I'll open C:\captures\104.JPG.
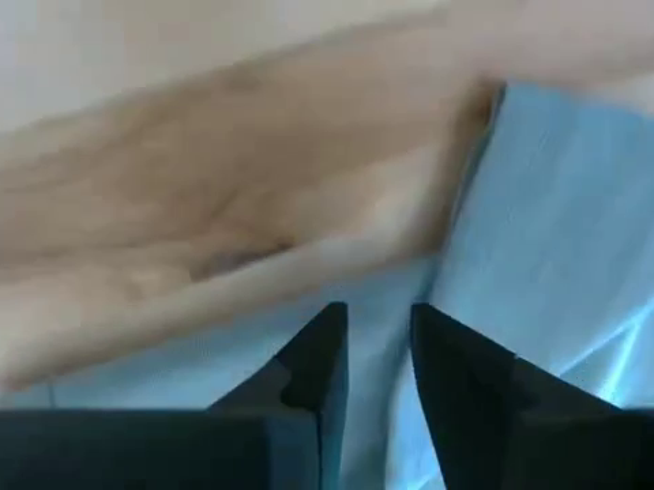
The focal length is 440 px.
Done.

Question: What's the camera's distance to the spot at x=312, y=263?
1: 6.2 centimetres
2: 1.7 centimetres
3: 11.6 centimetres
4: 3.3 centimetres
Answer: 3

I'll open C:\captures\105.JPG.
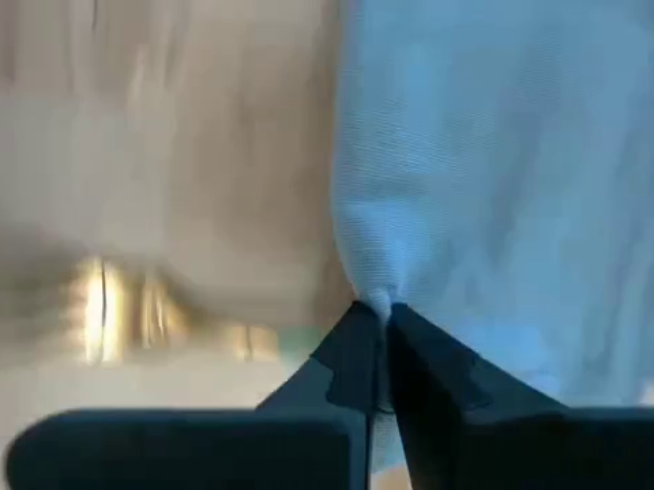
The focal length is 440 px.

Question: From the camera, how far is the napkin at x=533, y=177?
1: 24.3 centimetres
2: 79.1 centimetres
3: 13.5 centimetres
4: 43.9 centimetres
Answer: 3

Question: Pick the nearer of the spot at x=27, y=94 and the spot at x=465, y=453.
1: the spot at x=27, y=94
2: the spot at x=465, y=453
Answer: 2

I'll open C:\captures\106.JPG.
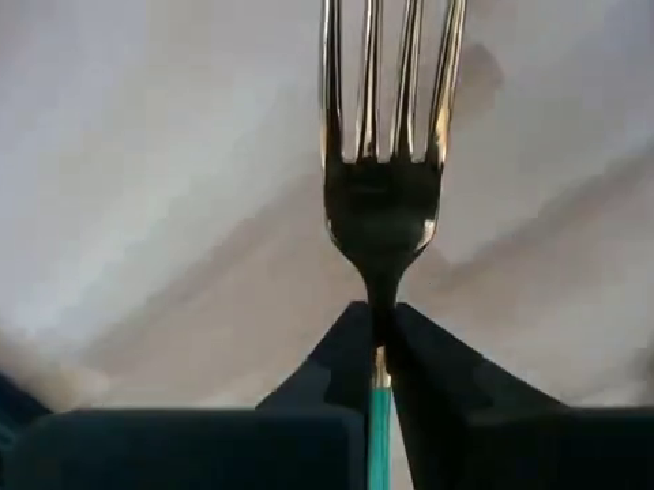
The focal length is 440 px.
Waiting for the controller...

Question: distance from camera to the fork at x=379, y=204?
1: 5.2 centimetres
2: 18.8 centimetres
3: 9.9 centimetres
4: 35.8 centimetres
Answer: 3

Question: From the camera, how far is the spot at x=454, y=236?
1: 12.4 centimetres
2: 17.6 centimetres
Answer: 2

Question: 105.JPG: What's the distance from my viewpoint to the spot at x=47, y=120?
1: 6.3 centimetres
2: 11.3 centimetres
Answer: 2

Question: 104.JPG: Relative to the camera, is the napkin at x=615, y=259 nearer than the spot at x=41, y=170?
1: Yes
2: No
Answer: 2

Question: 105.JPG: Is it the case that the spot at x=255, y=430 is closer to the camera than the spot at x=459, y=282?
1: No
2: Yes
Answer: 2

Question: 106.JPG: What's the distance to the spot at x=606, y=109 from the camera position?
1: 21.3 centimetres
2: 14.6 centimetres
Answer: 2

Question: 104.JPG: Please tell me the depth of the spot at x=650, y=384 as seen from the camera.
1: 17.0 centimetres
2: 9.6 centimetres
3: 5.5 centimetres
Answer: 1

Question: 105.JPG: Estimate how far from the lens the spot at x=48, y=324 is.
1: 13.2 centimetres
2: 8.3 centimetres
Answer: 1

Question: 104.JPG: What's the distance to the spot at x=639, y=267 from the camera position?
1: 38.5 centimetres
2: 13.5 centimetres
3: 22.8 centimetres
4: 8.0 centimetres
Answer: 2

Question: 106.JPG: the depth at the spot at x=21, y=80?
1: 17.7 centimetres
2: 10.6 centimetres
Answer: 1

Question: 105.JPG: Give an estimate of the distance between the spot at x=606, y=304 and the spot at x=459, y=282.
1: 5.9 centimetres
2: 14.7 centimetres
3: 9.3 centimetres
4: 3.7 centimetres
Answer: 1

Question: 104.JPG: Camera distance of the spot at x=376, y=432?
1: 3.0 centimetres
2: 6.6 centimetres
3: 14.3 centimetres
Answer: 3

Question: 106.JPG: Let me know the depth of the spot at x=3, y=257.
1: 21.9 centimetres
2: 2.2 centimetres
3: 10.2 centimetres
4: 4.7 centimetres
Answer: 1

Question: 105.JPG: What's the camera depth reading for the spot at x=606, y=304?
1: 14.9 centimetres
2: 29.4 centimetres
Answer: 1

